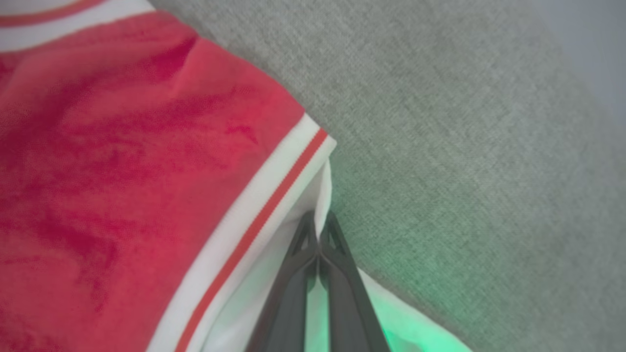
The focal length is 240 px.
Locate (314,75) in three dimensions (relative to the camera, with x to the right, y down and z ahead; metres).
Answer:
(0.001, -0.041, 0.099)

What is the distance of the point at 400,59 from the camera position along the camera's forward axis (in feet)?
0.333

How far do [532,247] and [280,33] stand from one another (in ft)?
0.490

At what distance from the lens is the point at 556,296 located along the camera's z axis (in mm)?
112

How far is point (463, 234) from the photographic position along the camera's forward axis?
10.6cm

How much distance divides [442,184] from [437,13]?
76mm

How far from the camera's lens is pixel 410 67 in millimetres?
102

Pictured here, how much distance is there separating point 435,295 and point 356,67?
0.347ft

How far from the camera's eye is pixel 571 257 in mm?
112

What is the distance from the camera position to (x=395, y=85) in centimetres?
10.1

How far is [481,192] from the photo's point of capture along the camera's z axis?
0.346 feet

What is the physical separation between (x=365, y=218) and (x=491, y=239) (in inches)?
2.38

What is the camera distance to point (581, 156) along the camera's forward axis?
113 millimetres

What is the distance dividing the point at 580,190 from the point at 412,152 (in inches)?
3.63

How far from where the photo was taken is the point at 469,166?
105 mm

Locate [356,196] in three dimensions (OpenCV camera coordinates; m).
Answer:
(0.018, 0.009, 0.100)

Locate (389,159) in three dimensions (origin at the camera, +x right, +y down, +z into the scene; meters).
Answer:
(0.032, -0.006, 0.101)

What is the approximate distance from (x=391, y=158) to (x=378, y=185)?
0.013 m
